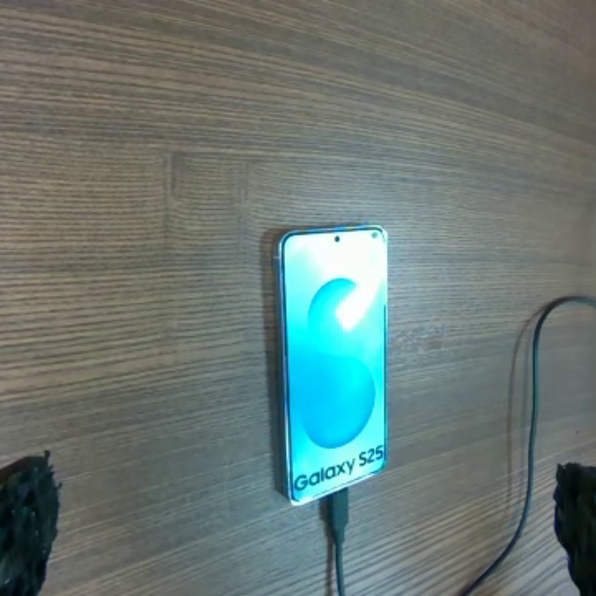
So if I just push forward from here, do I pass within 10 millimetres of the phone at column 333, row 259?

No.

how far till the fingertips are even with the phone at column 333, row 259
Measure in millimetres.

188

